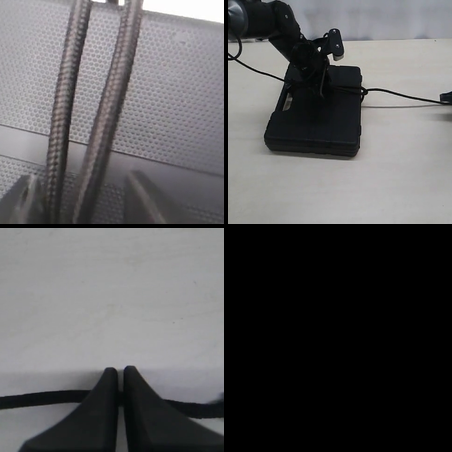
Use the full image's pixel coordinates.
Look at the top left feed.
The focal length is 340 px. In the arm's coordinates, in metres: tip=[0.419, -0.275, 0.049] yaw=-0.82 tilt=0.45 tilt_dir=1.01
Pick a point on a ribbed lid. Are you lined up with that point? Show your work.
Ribbed lid: at (206, 103)
Spot straight below the gripper: (88, 206)
Gap right in the picture ≈ 0.045 m
Gap up in the picture ≈ 0.040 m
Picture right, in the arm's axes = (cos(yaw), sin(yaw)) = (cos(-0.82), sin(-0.82)) = (0.682, -0.731)
Picture up, in the arm's axes = (-sin(yaw), cos(yaw)) = (0.731, 0.682)
Move = gap right × picture right + gap up × picture up = 0.045 × (0.682, -0.731) + 0.040 × (0.731, 0.682) = (0.060, -0.006) m
Goal = tip + move = (0.419, -0.275) + (0.060, -0.006) = (0.479, -0.281) m
Distance to move = √(0.060² + (-0.006)²) = 0.060 m
Lined up (within 0.02 m)? 0.060 ≥ 0.02, so no
